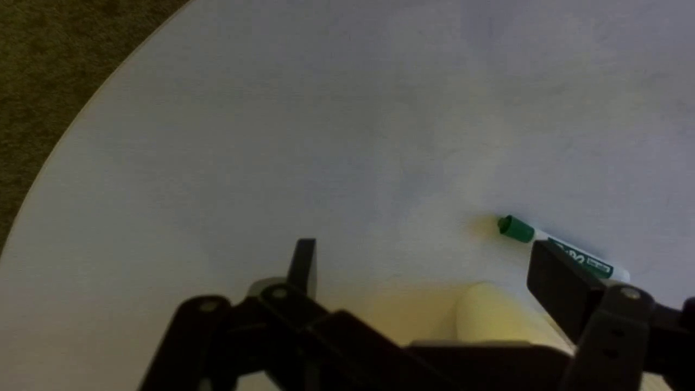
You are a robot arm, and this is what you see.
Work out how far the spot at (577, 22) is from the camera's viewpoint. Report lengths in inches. 12.0 inches
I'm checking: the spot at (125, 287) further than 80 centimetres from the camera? no
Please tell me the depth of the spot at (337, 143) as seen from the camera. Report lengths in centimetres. 34.3 centimetres
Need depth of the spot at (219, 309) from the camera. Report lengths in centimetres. 10.6 centimetres
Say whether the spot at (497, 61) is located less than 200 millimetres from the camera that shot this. no
